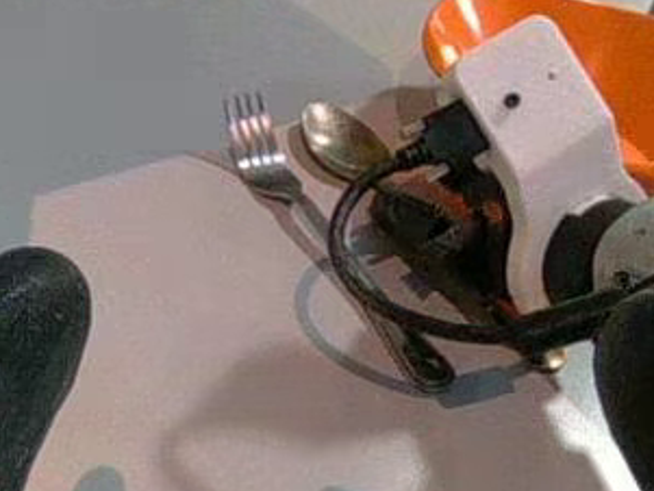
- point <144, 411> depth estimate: 30 cm
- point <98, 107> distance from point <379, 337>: 20 cm
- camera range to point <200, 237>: 38 cm
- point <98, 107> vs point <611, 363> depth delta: 34 cm
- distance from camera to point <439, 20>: 47 cm
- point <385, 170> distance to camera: 35 cm
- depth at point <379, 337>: 35 cm
